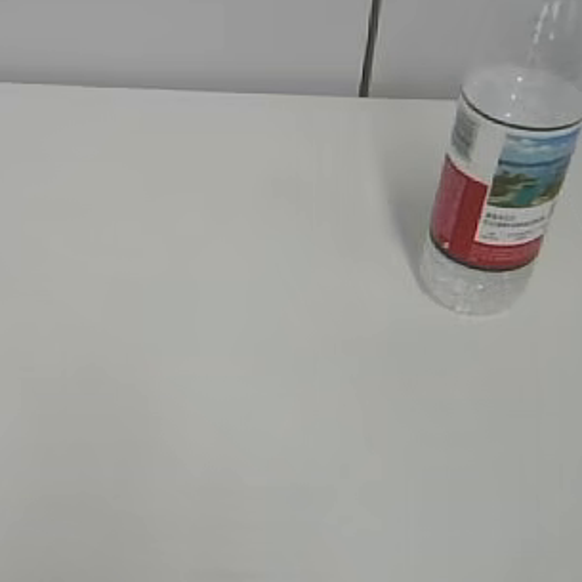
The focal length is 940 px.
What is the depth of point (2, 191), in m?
0.62
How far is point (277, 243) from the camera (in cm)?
58.7
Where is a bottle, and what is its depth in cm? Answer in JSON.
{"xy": [535, 71], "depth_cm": 43.8}
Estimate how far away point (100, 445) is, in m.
0.47
